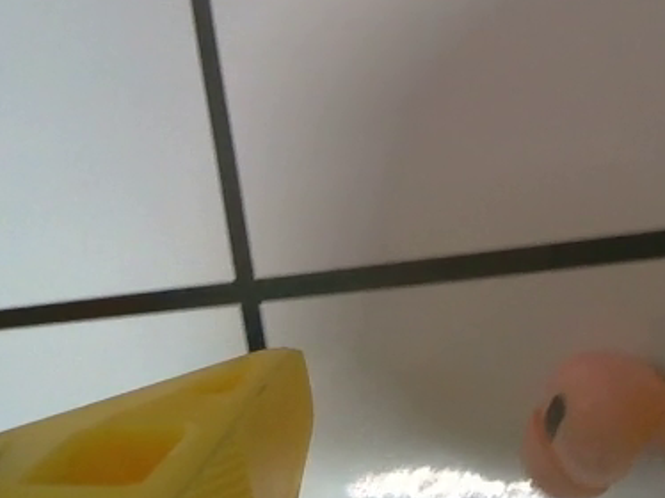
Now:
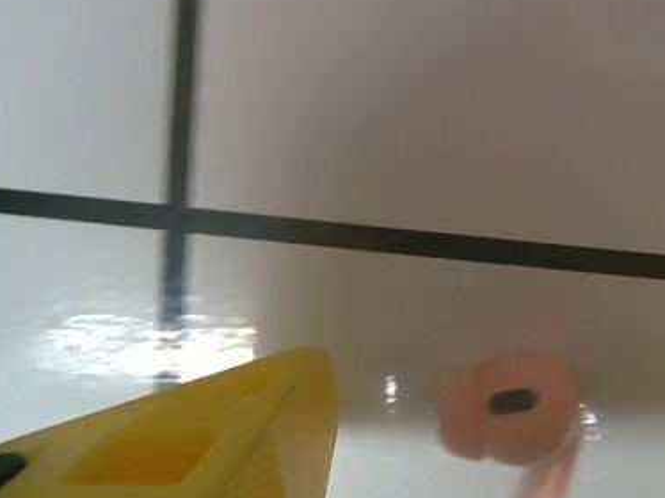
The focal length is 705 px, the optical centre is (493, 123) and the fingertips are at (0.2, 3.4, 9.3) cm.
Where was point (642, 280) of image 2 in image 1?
out of view
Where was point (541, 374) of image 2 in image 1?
[583, 374]
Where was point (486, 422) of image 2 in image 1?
[555, 436]
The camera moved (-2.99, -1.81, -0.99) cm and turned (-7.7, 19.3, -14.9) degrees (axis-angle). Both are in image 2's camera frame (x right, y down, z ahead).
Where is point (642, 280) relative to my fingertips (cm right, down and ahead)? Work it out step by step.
Same point in image 1: out of view, so can't triangulate
Depth by eye ≈ 10.8 cm
Right of the camera = (x - centre x) × depth / focal length = (642 - 493) × 10.8 / 705 = 2.3 cm
Down from the camera = (y - centre y) × depth / focal length = (280 - 123) × 10.8 / 705 = 2.4 cm
From the fingertips = (right, down, depth) - fingertips = (2.3, 2.4, 10.8) - (0.2, 3.4, 9.3) = (2.1, -1.0, 1.5) cm
Between the fingers? no
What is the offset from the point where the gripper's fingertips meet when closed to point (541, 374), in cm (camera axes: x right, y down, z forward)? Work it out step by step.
Same point in image 1: (583, 374)
Lens distortion: small
With the camera's turn undone = (583, 374) rotated by (7.7, -19.3, 14.9) degrees = (291, 261)
Shift in x = 291 - 541 = -250 px
Pixels from centre = 291 - 493 = -202 px
Depth = (focal length × move right - pixels from centre × move ahead) / shift = (705 × (-2.99) - (-202) × (-0.99)) / (-250) = (-2107.95 - 199.98) / (-250) = -2307.93 / (-250) = 9.2 cm
Right of the camera = (x - centre x) × depth / focal length = (541 - 493) × 9.2 / 705 = 0.6 cm
Down from the camera = (y - centre y) × depth / focal length = (374 - 123) × 9.2 / 705 = 3.3 cm
From the fingertips = (right, down, depth) - fingertips = (0.6, 3.3, 9.2) - (0.2, 3.4, 9.3) = (0.4, -0.1, -0.1) cm
Between the fingers? yes
